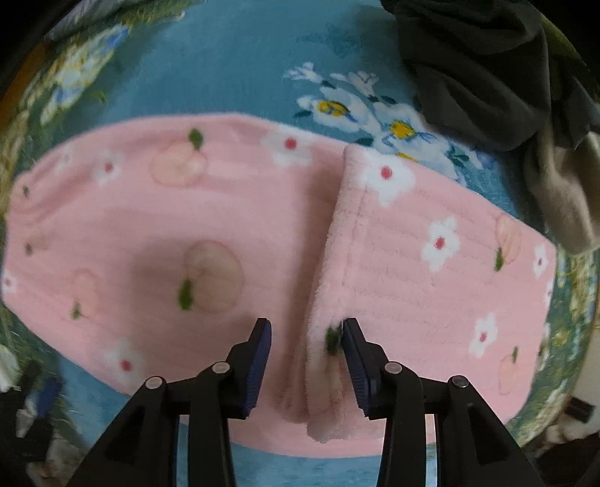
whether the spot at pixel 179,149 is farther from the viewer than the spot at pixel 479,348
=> no
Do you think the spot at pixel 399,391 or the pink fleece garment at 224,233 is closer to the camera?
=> the spot at pixel 399,391
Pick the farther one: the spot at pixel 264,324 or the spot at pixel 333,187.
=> the spot at pixel 333,187
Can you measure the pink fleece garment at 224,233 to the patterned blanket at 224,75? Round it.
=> approx. 13 cm
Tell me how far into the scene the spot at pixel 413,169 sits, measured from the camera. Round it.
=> approx. 12 cm
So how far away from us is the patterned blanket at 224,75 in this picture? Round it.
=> approx. 13 cm
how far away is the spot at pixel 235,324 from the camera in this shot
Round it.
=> approx. 12 cm
